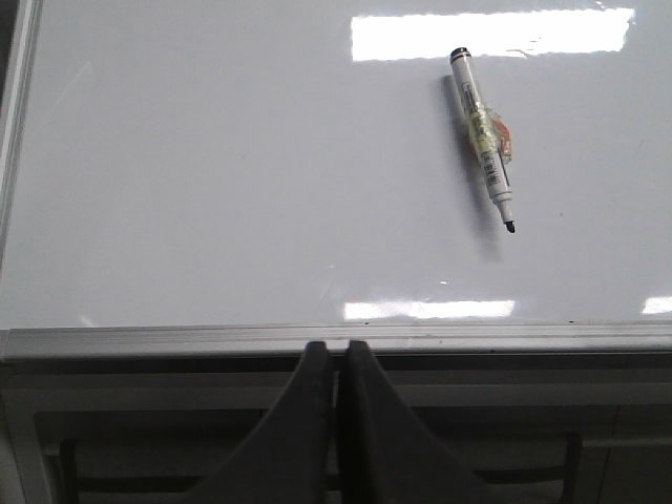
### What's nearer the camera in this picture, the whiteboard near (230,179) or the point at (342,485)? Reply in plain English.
Pretty sure it's the point at (342,485).

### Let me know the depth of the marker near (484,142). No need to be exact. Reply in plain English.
The marker near (484,142) sits about 35 centimeters away.

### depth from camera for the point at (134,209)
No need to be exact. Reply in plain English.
35 centimeters or so.

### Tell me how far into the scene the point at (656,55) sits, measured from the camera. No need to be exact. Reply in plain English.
About 40 centimeters from the camera.

